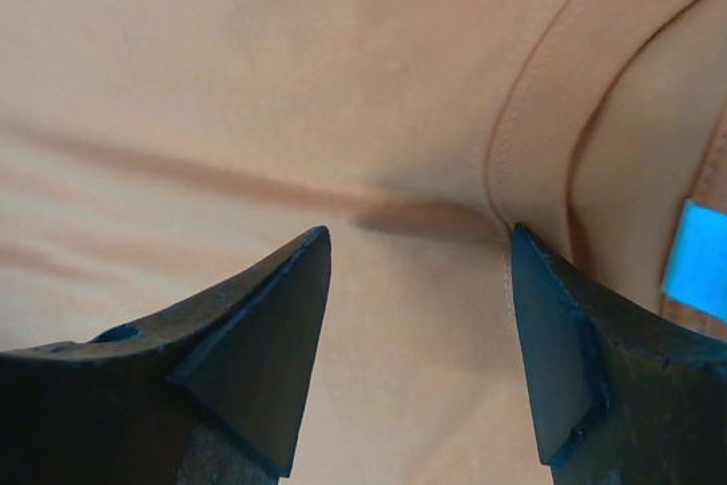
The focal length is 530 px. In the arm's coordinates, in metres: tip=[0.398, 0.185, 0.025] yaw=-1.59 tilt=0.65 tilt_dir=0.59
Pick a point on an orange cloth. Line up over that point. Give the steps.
Orange cloth: pixel (417, 56)
Going straight down, the gripper lands at: (436, 223)
Error right in the picture ≈ -0.005 m
Error up in the picture ≈ 0.049 m
Picture right, in the arm's axes = (cos(yaw), sin(yaw)) = (cos(-1.59), sin(-1.59)) = (-0.019, -1.000)
Picture up, in the arm's axes = (-sin(yaw), cos(yaw)) = (1.000, -0.019)
Move = error right * picture right + error up * picture up = -0.005 * (-0.019, -1.000) + 0.049 * (1.000, -0.019) = (0.049, 0.004) m
Goal = tip + move = (0.398, 0.185) + (0.049, 0.004) = (0.447, 0.189) m
Length of the move = sqrt(0.049^2 + 0.004^2) = 0.049 m
Lined up before the move (within 0.02 m)? 0.049 >= 0.02, so no
